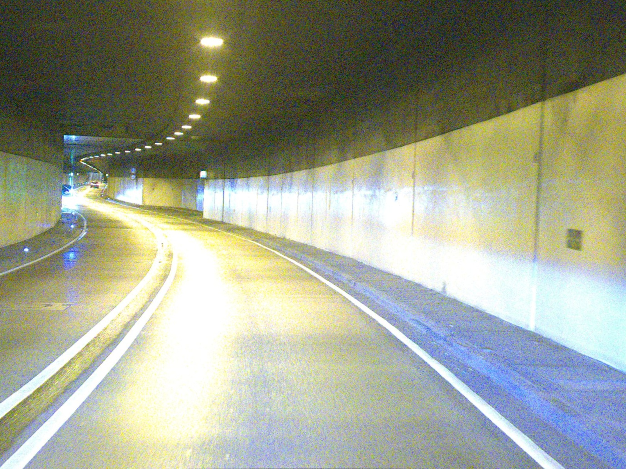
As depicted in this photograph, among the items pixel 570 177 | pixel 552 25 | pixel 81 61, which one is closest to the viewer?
pixel 570 177

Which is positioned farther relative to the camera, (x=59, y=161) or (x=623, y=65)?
(x=59, y=161)

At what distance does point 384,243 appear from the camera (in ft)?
102

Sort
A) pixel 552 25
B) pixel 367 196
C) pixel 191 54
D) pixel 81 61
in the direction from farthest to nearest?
pixel 367 196 → pixel 81 61 → pixel 191 54 → pixel 552 25

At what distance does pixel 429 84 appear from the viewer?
1000 inches

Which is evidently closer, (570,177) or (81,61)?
(570,177)

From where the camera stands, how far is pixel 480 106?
20.0 m

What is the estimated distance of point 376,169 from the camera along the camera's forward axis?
33.2 m

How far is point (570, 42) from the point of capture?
14.6 m

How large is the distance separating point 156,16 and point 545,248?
1102cm

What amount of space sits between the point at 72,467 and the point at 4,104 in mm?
28496

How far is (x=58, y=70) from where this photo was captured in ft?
114

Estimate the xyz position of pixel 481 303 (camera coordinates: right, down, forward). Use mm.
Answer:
(2423, 993, 19360)

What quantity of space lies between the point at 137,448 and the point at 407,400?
2.92 metres

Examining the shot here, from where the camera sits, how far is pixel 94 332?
16.0m

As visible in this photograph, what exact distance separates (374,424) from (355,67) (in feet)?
78.0

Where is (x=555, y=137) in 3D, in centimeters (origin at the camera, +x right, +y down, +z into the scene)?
(276, -110, 1531)

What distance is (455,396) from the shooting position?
1106cm

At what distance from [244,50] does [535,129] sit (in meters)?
13.2

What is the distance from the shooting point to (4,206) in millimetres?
36006

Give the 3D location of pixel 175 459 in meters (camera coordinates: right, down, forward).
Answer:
(-0.84, 1.36, 8.18)

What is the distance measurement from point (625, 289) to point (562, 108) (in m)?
3.39

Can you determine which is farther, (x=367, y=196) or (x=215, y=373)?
(x=367, y=196)
